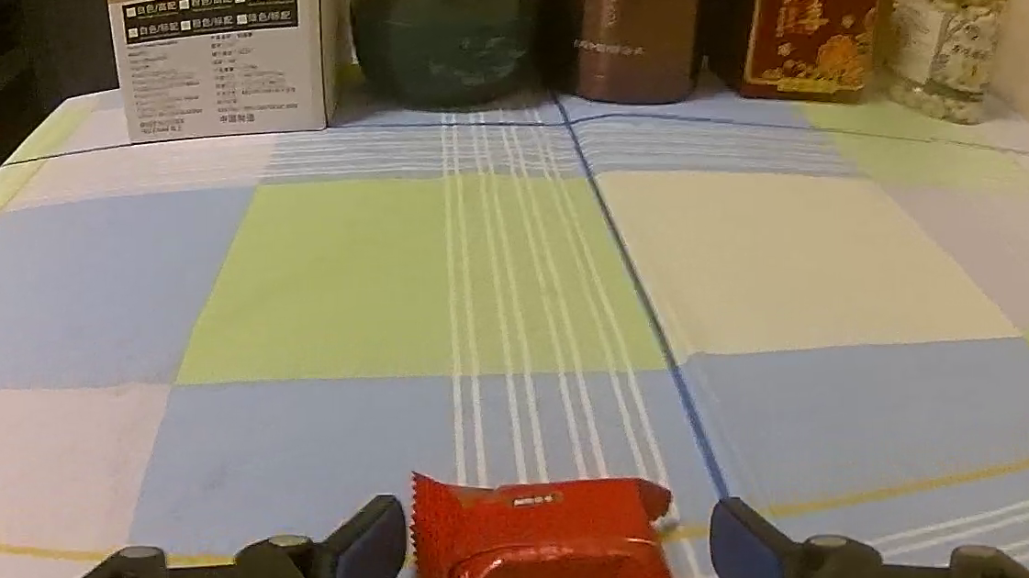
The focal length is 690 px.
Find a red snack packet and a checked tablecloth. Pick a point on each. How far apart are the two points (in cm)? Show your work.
Red snack packet: at (545, 565), depth ≈ 14.6 cm
Checked tablecloth: at (431, 274), depth ≈ 27.2 cm
Gap across the image ≈ 9.0 cm
Depth gap = 27.2 - 14.6 = 12.6 cm
Total distance = √(gap across the image² + depth gap²) = √(9.0² + 12.6²) = 15.5 cm
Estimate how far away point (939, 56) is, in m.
0.44
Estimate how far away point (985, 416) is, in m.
0.22
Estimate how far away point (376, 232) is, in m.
0.29
